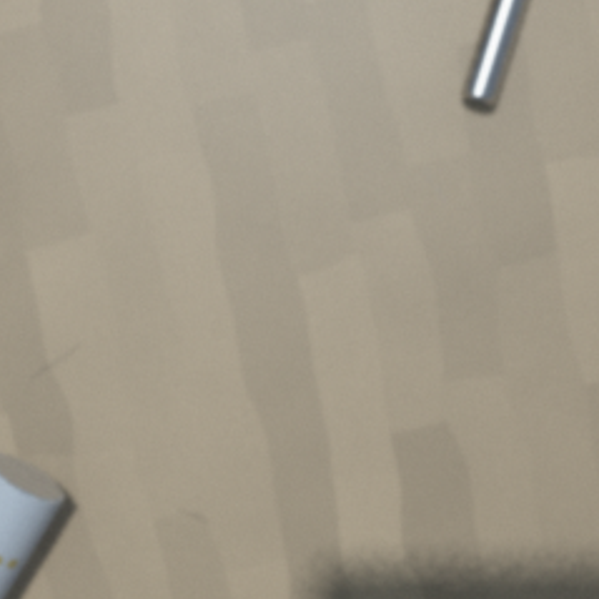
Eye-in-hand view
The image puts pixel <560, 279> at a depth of 18 centimetres.
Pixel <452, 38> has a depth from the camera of 18 centimetres.
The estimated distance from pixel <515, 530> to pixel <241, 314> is 6 centimetres.
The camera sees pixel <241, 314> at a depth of 18 centimetres.
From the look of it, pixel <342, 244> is 18 centimetres from the camera.
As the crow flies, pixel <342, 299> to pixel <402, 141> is 3 centimetres.
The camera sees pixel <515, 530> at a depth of 18 centimetres.
